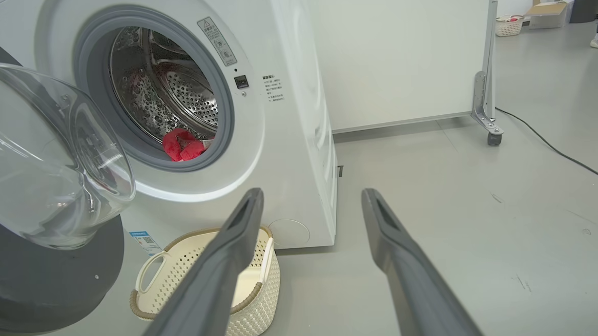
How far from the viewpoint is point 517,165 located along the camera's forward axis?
2.172ft

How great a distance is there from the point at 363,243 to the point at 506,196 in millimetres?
363

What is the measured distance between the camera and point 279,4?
36.8 cm

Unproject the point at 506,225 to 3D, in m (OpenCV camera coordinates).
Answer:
(0.439, 0.121, 0.521)

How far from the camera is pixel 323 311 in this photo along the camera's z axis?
0.47 meters

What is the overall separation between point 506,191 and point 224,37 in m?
0.70

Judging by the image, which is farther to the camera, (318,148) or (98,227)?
(318,148)

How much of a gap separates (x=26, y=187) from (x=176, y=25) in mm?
276

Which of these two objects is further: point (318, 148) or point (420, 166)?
point (420, 166)

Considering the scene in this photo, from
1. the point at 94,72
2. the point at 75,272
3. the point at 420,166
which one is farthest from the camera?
the point at 420,166

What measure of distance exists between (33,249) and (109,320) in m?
0.43

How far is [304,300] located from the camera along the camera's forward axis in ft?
1.62

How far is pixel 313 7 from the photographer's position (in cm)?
76.1

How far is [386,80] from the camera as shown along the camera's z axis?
0.85m

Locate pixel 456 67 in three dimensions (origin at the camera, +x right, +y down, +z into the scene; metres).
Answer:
(0.505, -0.323, 0.801)

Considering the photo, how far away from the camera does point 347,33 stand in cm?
78.8

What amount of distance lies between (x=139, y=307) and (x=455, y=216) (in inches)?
26.39

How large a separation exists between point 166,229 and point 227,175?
0.790ft

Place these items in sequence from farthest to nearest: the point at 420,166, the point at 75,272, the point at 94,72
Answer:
the point at 420,166 → the point at 94,72 → the point at 75,272

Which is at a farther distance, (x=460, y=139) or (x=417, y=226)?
(x=460, y=139)

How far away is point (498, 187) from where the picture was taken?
0.62 m

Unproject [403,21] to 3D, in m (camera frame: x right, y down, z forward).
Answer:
(0.310, -0.439, 0.752)

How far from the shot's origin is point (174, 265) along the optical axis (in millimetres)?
545
